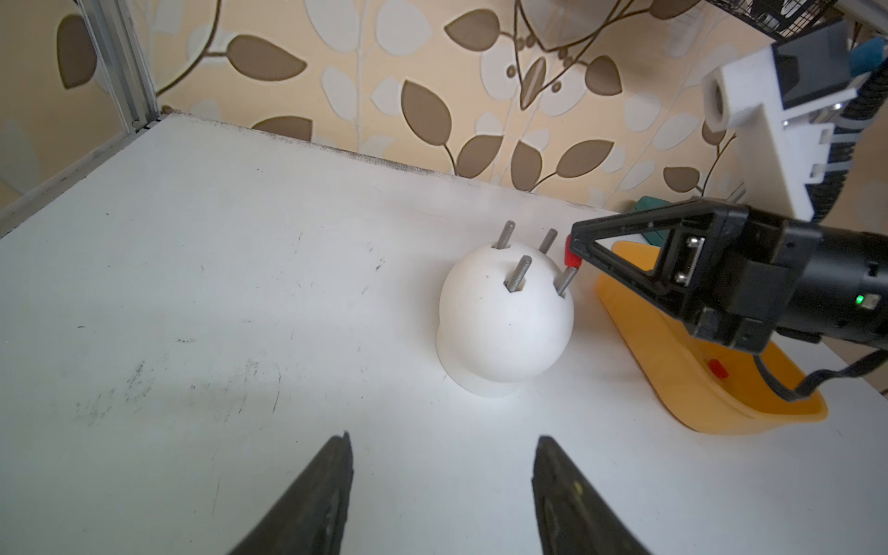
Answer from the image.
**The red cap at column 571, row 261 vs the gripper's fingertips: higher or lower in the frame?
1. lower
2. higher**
2

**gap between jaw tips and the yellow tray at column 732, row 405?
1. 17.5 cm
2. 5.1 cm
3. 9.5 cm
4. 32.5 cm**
4

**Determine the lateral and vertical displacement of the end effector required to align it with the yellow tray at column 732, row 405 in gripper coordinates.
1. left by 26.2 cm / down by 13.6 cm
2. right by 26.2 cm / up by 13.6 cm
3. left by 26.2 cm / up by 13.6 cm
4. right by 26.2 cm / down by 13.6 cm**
4

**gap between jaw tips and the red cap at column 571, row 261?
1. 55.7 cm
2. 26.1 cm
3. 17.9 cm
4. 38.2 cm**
3

